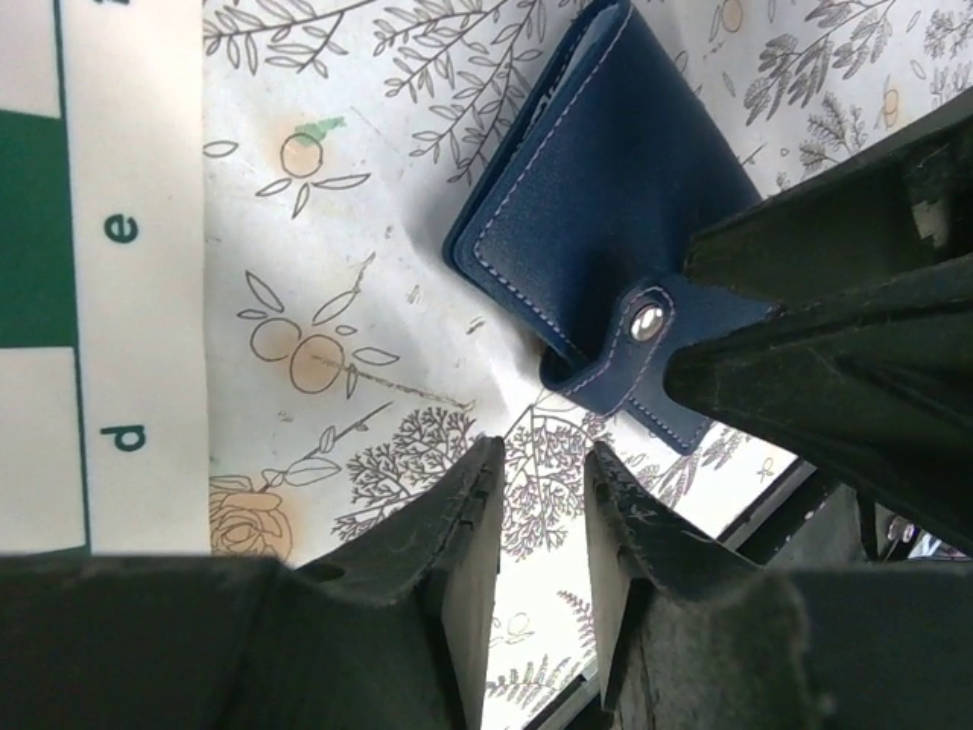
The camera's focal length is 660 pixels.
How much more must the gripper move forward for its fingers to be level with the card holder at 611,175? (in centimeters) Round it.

5cm

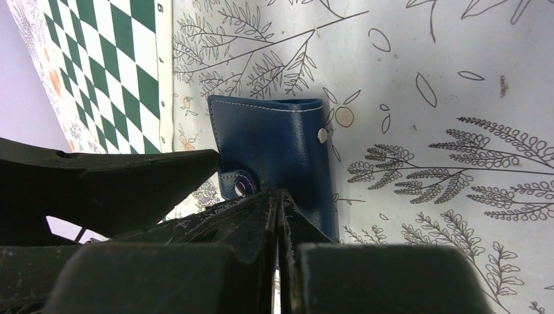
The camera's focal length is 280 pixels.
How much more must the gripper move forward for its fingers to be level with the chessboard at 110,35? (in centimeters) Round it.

17cm

